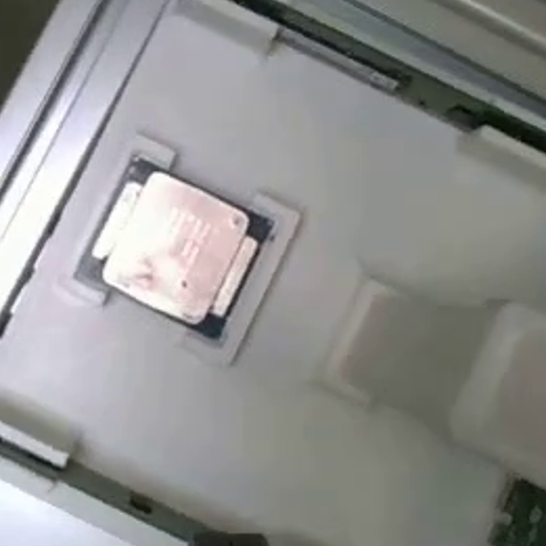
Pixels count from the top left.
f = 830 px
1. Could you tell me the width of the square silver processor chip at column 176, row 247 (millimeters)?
Best guess: 48 millimeters.
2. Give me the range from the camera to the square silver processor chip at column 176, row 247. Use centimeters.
Maybe 27.5 centimeters.
